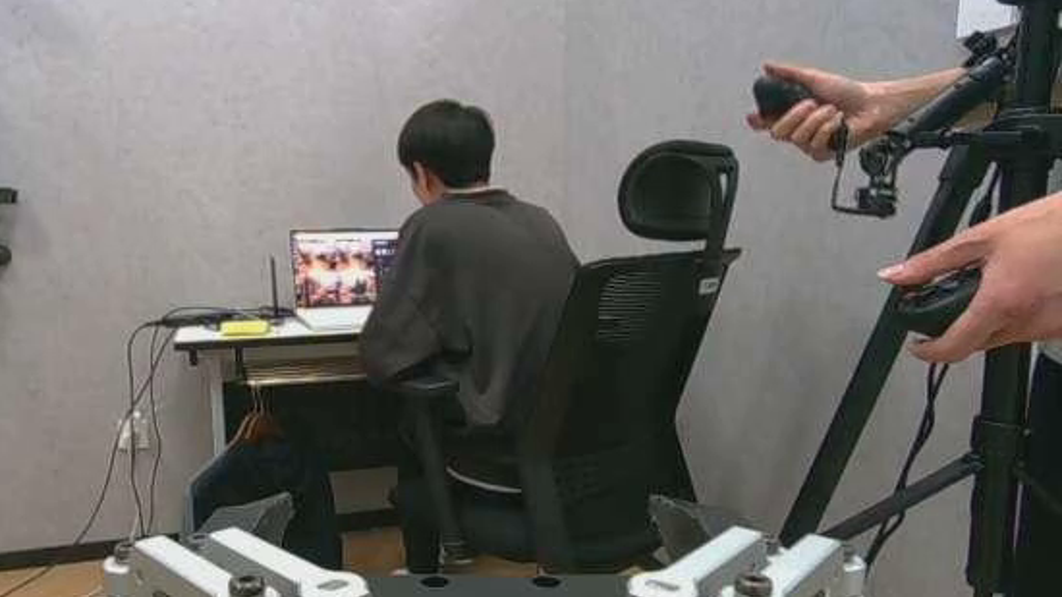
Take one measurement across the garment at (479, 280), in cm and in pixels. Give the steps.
Real span ≈ 39.0 cm
Endpoints: (444, 375), (511, 196)
Span in the image = √((511 - 444)² + (375 - 196)²) = 191 px
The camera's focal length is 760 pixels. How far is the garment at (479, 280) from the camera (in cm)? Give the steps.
Distance = focal length × real span / span in the image = 760 × 39.0 / 191 = 155.2 cm
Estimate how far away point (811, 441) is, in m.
1.538
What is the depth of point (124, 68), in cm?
215.6
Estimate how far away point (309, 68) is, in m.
2.297
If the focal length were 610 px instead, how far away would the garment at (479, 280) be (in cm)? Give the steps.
Distance = focal length × real span / span in the image = 610 × 39.0 / 191 = 124.6 cm
